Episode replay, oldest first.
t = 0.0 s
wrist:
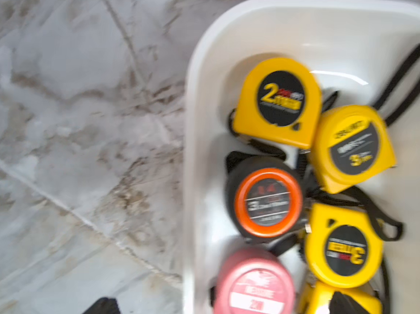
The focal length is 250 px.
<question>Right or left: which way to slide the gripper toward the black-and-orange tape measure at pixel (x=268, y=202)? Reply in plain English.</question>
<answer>I'd say right.</answer>
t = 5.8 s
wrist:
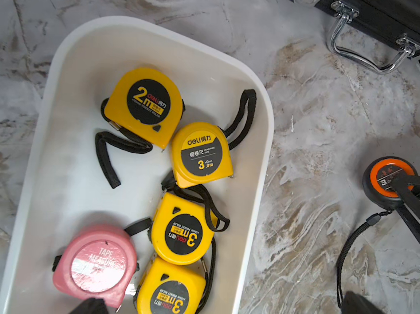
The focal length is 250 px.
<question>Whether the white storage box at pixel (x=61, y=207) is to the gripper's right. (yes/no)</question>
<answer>no</answer>
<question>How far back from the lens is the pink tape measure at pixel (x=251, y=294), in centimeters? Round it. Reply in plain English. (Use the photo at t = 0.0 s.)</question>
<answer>It's roughly 18 cm from the lens.</answer>
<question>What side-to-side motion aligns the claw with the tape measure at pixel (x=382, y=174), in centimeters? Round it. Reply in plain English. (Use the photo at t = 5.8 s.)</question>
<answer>Estimate: 20 cm to the right.</answer>
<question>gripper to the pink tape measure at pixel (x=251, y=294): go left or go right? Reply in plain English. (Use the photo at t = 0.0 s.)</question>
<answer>The pink tape measure at pixel (x=251, y=294)? right.</answer>
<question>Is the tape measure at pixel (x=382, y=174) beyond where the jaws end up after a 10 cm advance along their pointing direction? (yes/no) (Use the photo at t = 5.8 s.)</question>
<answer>yes</answer>
